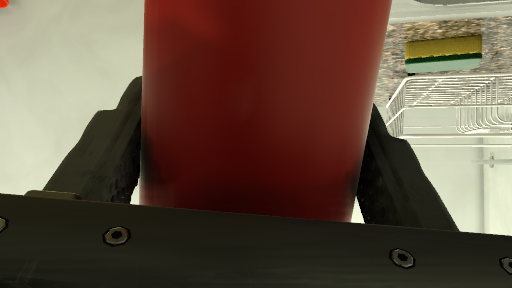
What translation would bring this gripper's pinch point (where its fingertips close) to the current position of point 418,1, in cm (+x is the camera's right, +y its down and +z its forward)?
(17.1, -13.5, 26.2)

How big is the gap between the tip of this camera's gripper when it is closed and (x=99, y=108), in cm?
215.0

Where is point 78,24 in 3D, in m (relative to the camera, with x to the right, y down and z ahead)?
(-0.957, -0.644, 2.192)

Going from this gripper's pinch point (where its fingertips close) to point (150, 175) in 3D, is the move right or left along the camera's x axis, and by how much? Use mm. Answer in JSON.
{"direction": "left", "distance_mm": 31}

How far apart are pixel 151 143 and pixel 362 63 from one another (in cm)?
6.4

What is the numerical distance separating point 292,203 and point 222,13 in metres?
0.052

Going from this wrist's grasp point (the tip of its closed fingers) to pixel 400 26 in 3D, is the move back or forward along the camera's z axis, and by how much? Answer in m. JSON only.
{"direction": "forward", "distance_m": 0.336}

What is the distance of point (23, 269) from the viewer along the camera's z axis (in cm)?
6.2

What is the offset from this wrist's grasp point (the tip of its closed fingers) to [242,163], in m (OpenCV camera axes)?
(-0.002, 0.019, -0.058)

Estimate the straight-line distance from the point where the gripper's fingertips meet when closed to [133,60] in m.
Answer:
2.089

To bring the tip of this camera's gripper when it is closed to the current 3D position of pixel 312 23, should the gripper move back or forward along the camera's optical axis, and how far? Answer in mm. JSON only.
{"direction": "back", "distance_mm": 66}

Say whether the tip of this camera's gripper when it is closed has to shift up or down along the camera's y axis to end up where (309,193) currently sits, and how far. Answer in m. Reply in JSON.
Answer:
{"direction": "down", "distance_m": 0.028}

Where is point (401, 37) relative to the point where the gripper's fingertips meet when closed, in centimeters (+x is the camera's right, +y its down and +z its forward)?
(19.5, -12.8, 38.0)

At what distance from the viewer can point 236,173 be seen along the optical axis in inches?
4.20

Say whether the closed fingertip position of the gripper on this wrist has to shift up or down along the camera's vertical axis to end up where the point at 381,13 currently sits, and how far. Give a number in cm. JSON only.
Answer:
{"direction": "up", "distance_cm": 2.1}

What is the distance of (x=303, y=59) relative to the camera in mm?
100

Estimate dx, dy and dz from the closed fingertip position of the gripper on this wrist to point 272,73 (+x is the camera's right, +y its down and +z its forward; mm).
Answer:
(5, -3, -64)

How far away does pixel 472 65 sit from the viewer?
562 mm

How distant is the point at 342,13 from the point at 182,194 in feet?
0.208

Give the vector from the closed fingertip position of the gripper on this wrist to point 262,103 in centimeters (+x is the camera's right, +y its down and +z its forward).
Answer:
(0.3, 0.4, -6.2)
